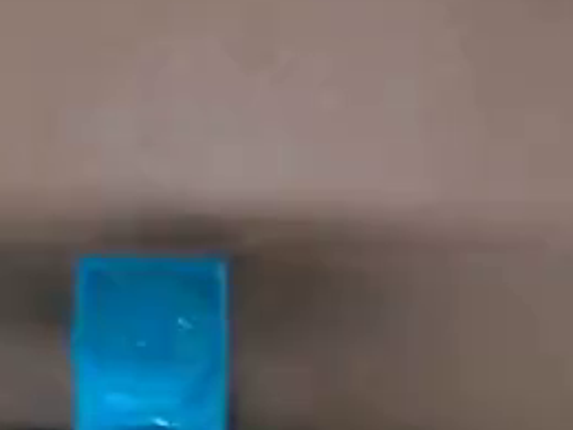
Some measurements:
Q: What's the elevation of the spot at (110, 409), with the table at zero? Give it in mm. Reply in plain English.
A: Measured up from the table, the spot at (110, 409) is at 50 mm.
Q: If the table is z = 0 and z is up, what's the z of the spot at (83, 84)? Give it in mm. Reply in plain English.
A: Relative to the table, the height of the spot at (83, 84) is 0 mm.
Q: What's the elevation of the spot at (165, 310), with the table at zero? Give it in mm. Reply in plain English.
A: Relative to the table, the height of the spot at (165, 310) is 53 mm.
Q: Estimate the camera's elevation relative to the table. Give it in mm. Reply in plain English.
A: The camera is 212 mm above the table.
